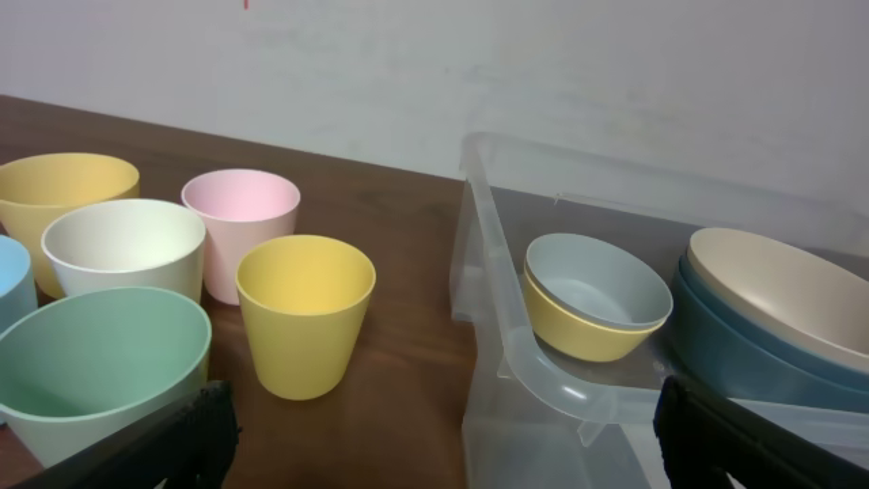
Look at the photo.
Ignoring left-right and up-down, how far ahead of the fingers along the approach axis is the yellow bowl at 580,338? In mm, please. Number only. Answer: 191
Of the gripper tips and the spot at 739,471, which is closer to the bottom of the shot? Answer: the spot at 739,471
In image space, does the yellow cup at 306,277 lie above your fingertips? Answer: yes
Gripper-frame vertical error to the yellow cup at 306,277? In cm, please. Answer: 7.6 down
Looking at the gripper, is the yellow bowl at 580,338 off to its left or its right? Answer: right
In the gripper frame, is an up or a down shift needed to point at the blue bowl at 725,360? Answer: down
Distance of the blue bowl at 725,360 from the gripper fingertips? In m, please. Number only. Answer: 0.310
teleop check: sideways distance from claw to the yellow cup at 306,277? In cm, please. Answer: 8.7 left
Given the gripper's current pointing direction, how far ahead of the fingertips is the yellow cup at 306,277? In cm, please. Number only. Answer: 18.2
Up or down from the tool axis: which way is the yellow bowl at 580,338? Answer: down
